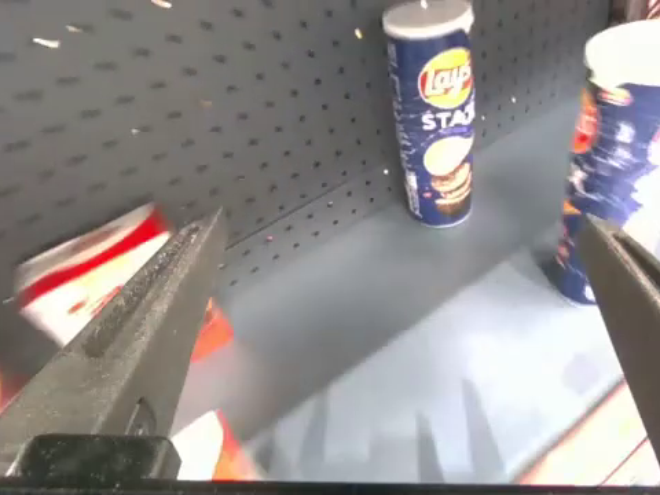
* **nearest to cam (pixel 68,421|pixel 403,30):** pixel 68,421
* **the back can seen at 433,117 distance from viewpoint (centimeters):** 39
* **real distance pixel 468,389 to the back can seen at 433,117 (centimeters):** 23
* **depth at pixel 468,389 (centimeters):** 33
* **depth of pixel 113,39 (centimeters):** 31
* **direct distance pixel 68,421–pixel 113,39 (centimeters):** 31
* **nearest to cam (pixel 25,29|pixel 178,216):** pixel 25,29
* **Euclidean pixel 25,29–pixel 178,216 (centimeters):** 16
